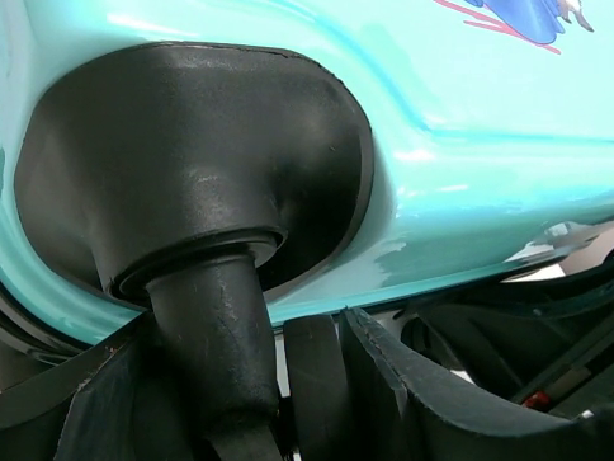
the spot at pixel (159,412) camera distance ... 0.10 meters
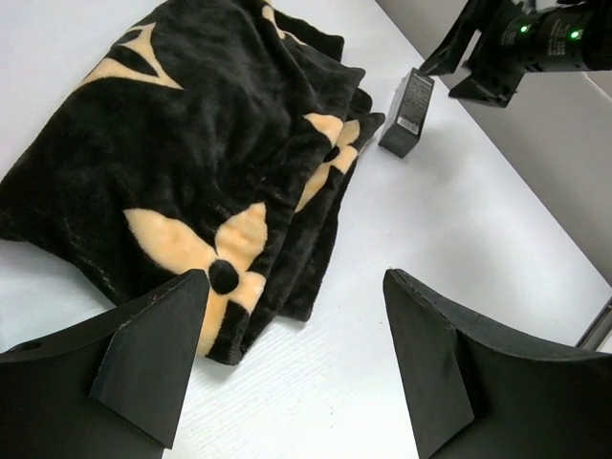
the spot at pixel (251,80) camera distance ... 0.41 meters
